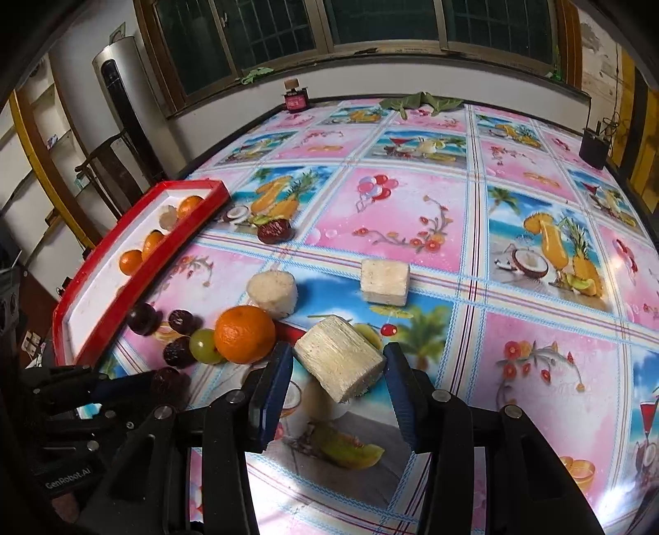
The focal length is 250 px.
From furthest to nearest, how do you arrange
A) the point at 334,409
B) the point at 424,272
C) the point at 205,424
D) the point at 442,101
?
1. the point at 442,101
2. the point at 424,272
3. the point at 334,409
4. the point at 205,424

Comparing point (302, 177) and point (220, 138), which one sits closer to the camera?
point (302, 177)

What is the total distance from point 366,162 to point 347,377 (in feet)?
0.822

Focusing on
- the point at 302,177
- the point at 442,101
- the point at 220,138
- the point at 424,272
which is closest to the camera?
the point at 424,272

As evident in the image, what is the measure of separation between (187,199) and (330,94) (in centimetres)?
123.5

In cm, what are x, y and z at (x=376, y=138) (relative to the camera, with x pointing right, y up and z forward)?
(5.7, 20.7, 31.8)

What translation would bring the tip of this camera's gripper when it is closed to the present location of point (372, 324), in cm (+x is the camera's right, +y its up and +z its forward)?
(2.1, 1.2, 2.1)

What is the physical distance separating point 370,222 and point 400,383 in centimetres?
14.6

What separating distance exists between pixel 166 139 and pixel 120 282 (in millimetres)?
1889

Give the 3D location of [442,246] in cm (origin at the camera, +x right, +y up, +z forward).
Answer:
(7.9, 2.8, 17.6)

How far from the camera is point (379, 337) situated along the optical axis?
0.473 ft

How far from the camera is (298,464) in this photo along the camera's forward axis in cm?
10.5

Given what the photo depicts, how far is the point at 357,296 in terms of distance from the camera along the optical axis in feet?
0.537

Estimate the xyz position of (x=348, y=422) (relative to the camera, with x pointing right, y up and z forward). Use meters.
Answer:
(0.006, -0.072, 0.116)

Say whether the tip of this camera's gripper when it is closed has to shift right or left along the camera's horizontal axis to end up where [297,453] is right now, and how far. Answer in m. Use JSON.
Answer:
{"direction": "left", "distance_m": 0.021}

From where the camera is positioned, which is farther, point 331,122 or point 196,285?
point 331,122

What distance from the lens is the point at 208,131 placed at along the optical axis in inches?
56.66

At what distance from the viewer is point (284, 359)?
10.2cm

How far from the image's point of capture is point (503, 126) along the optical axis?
12.46 inches

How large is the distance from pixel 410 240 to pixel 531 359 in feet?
0.398

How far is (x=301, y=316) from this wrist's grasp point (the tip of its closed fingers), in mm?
43

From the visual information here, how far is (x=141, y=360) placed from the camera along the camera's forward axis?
0.160 metres

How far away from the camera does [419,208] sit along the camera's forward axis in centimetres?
20.5

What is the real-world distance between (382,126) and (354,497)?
447 millimetres

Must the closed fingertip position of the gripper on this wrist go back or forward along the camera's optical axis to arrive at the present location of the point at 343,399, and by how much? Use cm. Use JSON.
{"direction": "back", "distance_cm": 2.8}

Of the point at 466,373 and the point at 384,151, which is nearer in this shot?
the point at 466,373

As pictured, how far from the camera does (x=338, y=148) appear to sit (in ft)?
1.020
